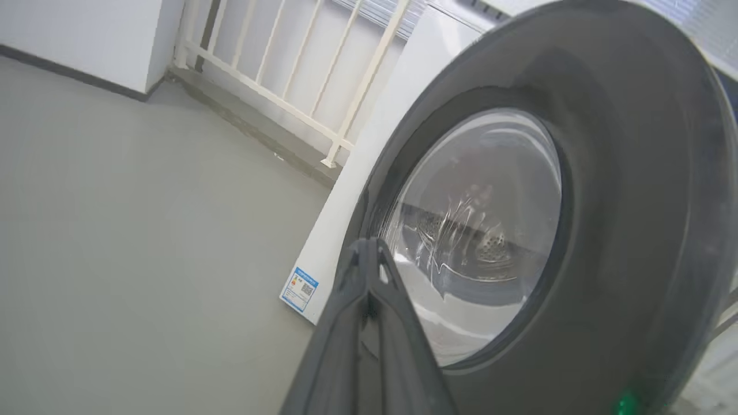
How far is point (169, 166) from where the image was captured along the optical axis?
102.5 cm

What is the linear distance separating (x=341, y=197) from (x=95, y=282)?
0.55 m

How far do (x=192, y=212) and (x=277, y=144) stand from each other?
80.4 centimetres

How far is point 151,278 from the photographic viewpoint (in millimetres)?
635

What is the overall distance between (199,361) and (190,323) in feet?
0.30

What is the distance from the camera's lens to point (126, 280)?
599mm

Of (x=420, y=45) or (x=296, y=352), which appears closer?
(x=420, y=45)

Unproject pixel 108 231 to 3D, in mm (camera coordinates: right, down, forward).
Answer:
(-664, 22, 675)

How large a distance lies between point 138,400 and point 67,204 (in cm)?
56.9

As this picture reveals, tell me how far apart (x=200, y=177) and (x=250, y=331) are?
71.1 centimetres

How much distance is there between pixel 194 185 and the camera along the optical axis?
1.01 metres

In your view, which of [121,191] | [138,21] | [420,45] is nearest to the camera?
[420,45]

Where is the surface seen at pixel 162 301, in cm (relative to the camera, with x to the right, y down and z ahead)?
(-46.5, 17.6, 60.4)

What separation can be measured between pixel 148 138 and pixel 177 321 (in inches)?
36.19

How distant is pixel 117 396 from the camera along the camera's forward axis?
0.43 meters

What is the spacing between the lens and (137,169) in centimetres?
92.1

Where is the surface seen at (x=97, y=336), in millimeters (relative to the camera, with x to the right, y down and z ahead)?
(-507, 210, 488)

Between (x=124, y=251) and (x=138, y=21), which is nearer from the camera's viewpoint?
(x=124, y=251)

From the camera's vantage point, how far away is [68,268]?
21.72 inches

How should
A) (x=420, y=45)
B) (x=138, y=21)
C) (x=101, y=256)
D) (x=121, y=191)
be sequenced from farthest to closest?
(x=138, y=21) → (x=121, y=191) → (x=101, y=256) → (x=420, y=45)

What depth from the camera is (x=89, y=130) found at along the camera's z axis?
96.2cm

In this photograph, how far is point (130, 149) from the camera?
3.252 ft

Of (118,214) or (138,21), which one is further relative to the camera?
(138,21)
